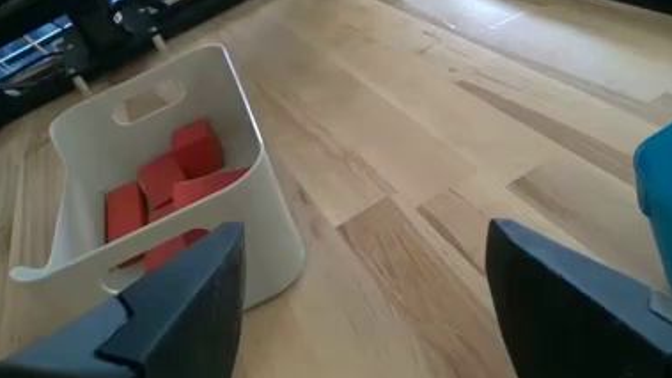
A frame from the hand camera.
1. Depth check: which is nearer the camera, the surface at 426,98 or the surface at 474,297?
The surface at 474,297 is closer.
2. i need the depth for the surface at 320,268
Maybe 12.8 inches.
3. From the viewpoint of this shot, is the surface at 408,299 under 19 inches away?
yes
4. Any idea how far the surface at 474,297 is from the surface at 408,299?
About 1.3 inches apart.
